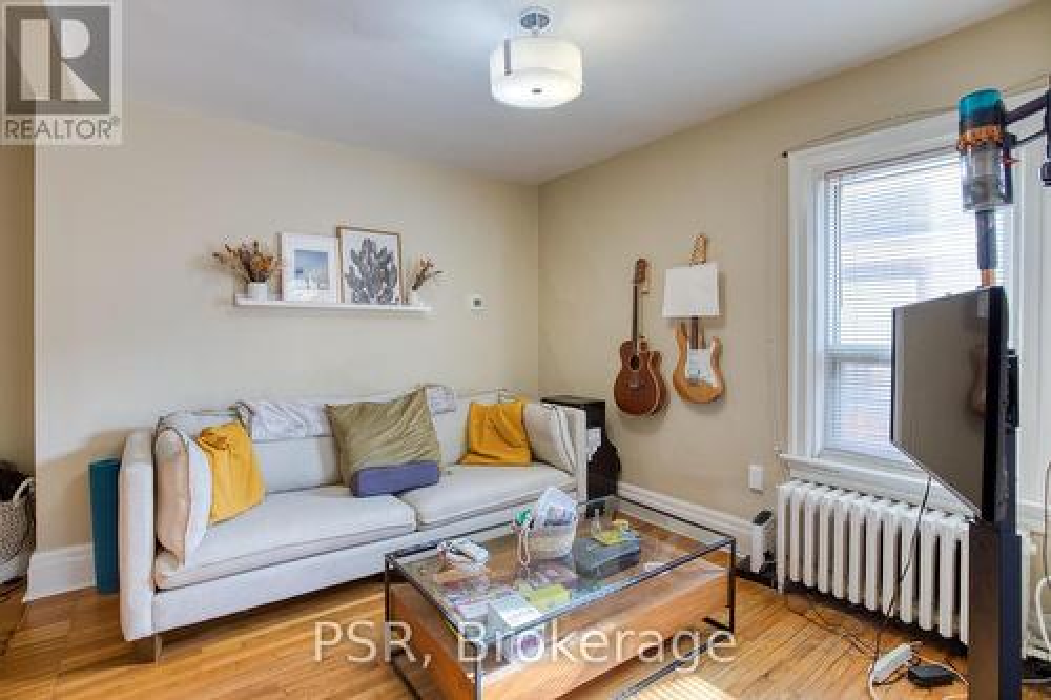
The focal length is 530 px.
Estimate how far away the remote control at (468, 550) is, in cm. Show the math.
Edge pixels: (448, 542), (489, 558)
Physical size across the line of sight ≈ 15.8 cm
Size in pixels = √((489 - 448)² + (558 - 542)²) = 44 px
Depth = focal length × physical size / size in pixels = 530 × 15.8 / 44 = 190.3 cm
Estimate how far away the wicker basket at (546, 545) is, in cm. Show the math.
Edge pixels: (516, 545), (574, 541)
Physical size across the line of sight ≈ 21.3 cm
Size in pixels = √((574 - 516)² + (545 - 541)²) = 58 px
Depth = focal length × physical size / size in pixels = 530 × 21.3 / 58 = 194.6 cm
